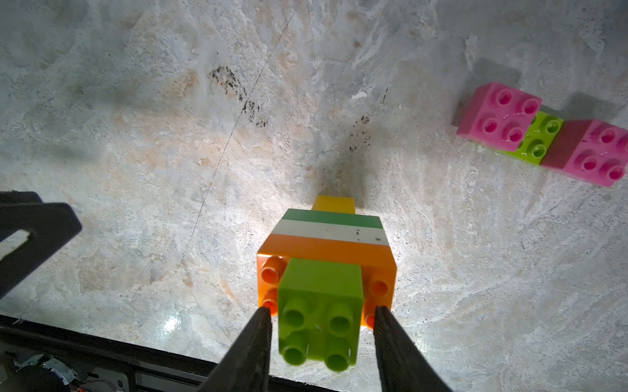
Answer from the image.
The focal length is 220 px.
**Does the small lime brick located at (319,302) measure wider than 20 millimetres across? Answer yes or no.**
yes

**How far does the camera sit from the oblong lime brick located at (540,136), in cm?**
15.7 centimetres

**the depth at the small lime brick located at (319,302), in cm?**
8.0 centimetres

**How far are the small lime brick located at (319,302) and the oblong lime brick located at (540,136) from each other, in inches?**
7.5 inches

